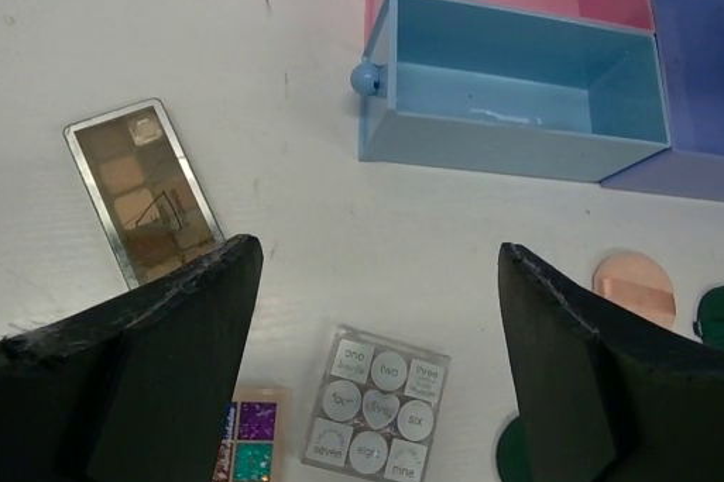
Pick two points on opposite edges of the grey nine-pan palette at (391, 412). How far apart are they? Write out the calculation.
Actual size ≈ 6.4 cm
Edges: (319, 393), (435, 424)
Size in the image = √((435 − 319)² + (424 − 393)²) = 120 px
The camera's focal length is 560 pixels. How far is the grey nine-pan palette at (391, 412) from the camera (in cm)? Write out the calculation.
Distance = focal length × actual size ÷ size in the image = 560 × 6.4 ÷ 120 = 29.9 cm
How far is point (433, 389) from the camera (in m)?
0.298
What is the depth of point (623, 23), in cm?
36.0
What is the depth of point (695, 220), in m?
0.392
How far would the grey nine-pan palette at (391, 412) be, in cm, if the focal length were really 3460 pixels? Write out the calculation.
Distance = focal length × actual size ÷ size in the image = 3460 × 6.4 ÷ 120 = 184.5 cm
